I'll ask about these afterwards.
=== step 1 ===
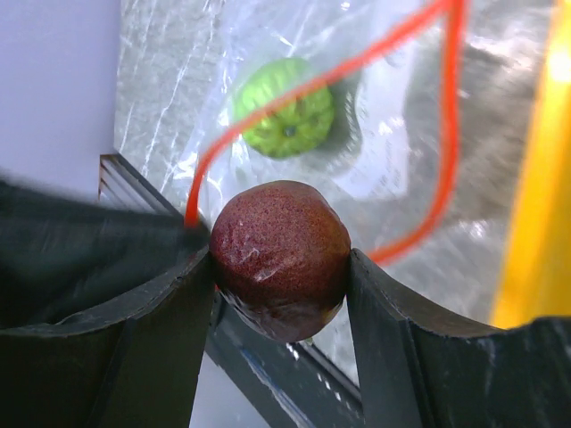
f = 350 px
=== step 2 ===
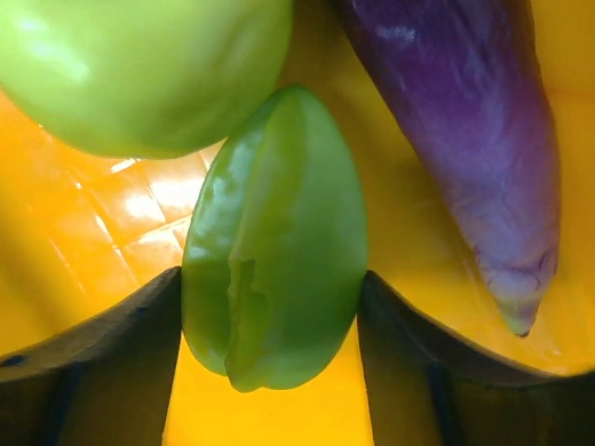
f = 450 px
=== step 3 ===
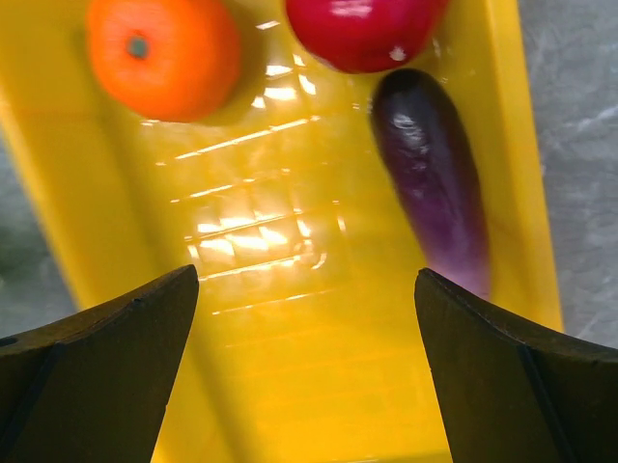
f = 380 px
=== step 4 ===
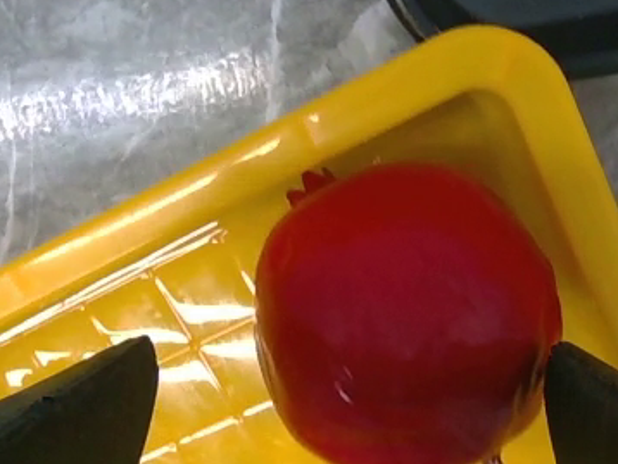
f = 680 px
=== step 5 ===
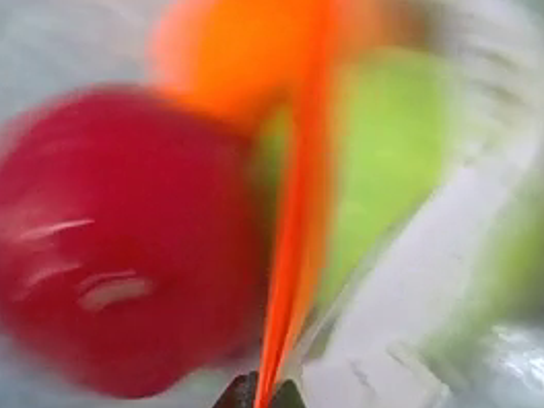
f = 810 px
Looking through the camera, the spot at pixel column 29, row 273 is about 0.18 m away.
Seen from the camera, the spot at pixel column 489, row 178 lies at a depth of 0.32 m.
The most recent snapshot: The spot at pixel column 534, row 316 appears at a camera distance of 0.32 m.
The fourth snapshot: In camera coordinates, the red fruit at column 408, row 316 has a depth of 0.13 m.
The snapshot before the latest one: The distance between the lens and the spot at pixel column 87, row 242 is 0.15 m.
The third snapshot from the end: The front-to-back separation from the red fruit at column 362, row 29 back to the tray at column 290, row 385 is 0.13 m.
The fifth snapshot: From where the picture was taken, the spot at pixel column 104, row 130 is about 0.18 m away.
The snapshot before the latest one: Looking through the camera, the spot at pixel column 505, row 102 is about 0.13 m away.
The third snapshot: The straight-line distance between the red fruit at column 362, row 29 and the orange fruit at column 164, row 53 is 0.09 m.
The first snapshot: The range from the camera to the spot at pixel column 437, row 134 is 0.23 m.
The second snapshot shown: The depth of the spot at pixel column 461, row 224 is 0.13 m.
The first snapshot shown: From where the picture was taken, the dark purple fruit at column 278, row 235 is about 0.12 m away.
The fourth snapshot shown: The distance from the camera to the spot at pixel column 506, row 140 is 0.19 m.
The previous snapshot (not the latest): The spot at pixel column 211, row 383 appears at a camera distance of 0.22 m.
